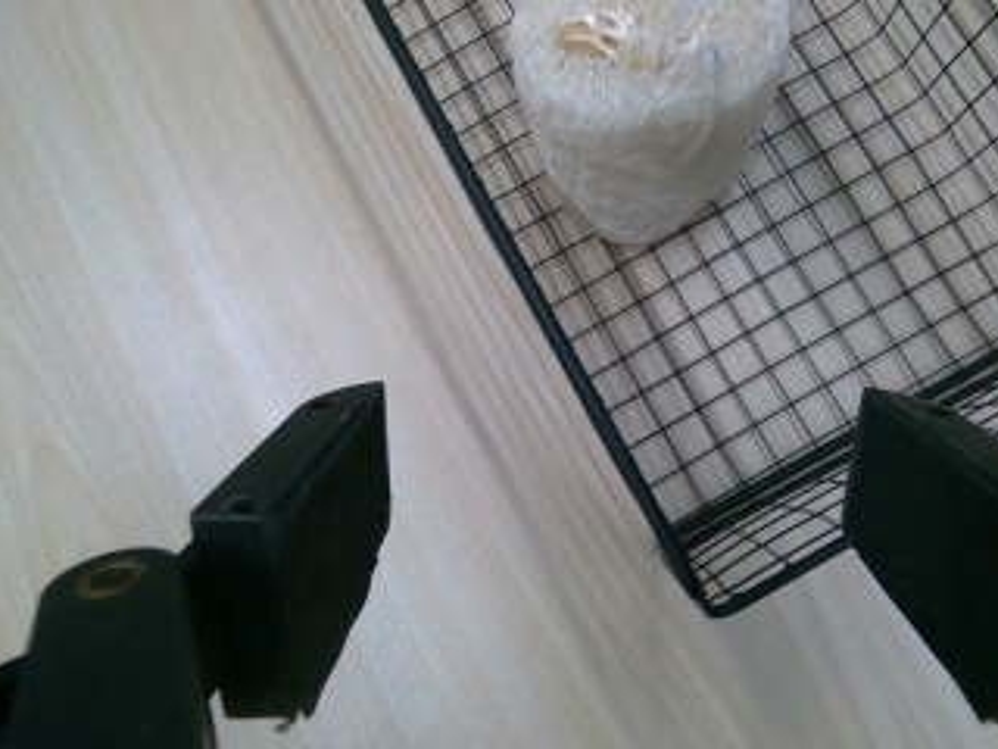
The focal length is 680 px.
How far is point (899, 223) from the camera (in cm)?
21.5
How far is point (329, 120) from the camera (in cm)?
22.8
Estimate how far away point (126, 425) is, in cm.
21.8
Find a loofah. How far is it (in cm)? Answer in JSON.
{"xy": [647, 73], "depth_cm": 13.6}
